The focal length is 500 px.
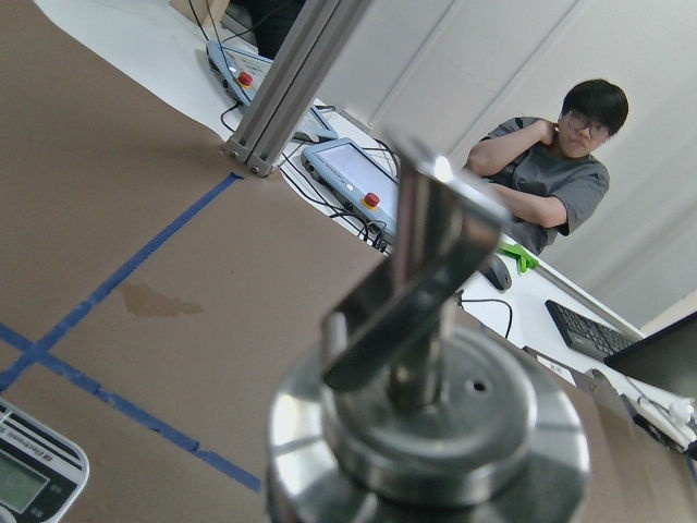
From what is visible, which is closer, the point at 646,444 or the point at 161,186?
the point at 161,186

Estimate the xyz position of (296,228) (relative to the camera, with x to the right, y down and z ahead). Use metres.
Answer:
(-0.067, -0.040, 0.632)

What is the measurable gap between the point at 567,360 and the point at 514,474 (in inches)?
39.32

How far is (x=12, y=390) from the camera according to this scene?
1.040 ft

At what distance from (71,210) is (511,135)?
152.6cm

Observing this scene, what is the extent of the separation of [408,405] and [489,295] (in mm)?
935

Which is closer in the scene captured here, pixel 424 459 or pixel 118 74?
pixel 424 459

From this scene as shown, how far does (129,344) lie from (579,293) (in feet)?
4.064

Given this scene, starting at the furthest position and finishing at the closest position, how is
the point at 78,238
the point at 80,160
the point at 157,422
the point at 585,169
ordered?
the point at 585,169, the point at 80,160, the point at 78,238, the point at 157,422

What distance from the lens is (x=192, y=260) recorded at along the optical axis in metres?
0.489

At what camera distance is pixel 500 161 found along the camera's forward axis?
1.681 metres

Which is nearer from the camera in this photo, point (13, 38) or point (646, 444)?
point (13, 38)

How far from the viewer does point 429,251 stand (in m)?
0.139

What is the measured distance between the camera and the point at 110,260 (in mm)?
432

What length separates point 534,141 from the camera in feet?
5.528

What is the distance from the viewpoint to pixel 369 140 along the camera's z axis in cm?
128.9

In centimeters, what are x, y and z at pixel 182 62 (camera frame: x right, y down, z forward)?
(-33.4, -39.4, 100.6)

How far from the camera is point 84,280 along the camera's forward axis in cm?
40.4

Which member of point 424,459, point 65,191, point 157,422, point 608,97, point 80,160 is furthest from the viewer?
point 608,97

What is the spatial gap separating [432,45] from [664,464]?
1.978 meters

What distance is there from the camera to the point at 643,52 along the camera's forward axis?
6.716ft

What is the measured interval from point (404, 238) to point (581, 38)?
234.3cm

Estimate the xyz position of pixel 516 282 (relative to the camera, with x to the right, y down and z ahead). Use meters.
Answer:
(0.393, 0.054, 1.185)
